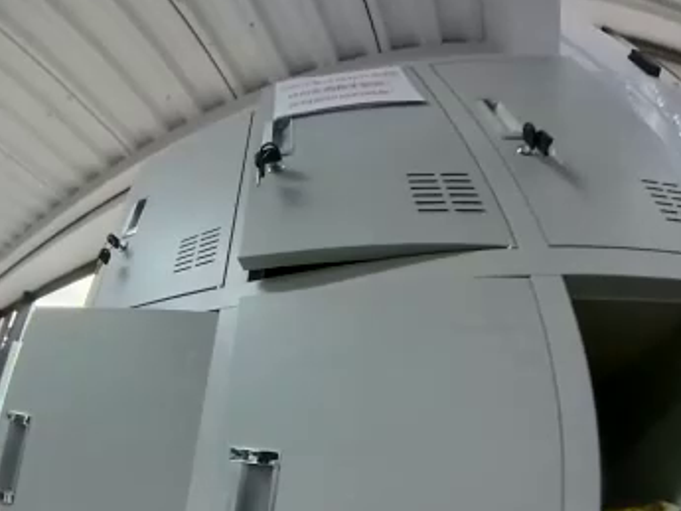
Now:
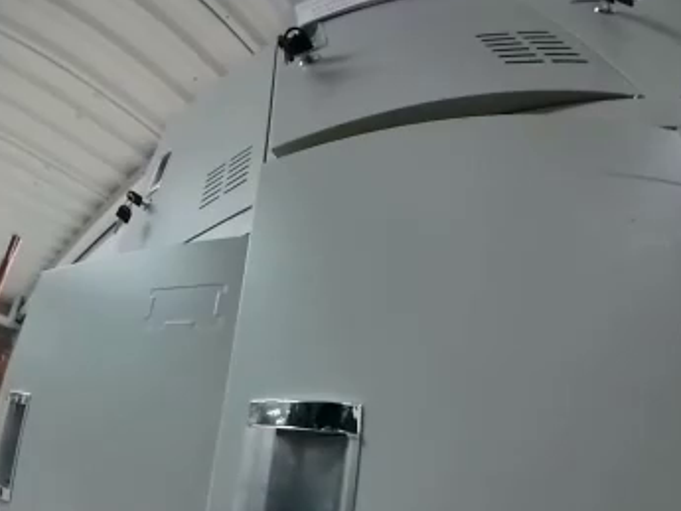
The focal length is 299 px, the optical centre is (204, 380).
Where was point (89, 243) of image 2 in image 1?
[41, 241]
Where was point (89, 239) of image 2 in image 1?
[42, 238]
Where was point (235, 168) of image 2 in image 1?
[205, 245]
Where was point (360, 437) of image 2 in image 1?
[278, 465]
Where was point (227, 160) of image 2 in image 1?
[199, 234]
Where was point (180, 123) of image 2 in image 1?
[155, 168]
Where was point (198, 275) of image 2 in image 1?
[175, 339]
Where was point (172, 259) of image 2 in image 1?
[155, 322]
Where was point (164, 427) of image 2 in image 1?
[149, 448]
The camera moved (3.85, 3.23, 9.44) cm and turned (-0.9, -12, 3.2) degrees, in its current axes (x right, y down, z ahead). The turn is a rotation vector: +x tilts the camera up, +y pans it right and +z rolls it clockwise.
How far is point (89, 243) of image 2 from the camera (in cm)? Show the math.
In image 1: (41, 241)
Lens distortion: too large to triangulate
Depth by eye ~ 249.5 cm
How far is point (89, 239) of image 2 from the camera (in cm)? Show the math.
In image 1: (42, 238)
Lens distortion: too large to triangulate
Depth by eye ~ 243.5 cm
